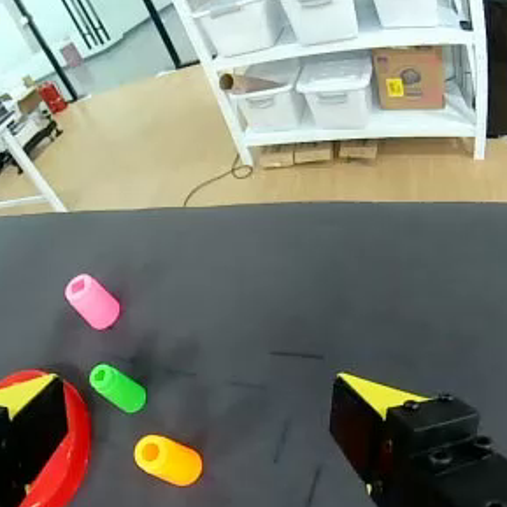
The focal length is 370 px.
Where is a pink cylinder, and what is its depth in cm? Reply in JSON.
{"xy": [85, 293], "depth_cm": 36.6}
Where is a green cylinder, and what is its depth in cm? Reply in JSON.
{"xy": [113, 385], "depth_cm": 28.6}
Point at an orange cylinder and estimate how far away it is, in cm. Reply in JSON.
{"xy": [164, 457], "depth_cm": 22.3}
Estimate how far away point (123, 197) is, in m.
2.035
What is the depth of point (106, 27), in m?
3.095
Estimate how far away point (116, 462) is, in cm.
28.4
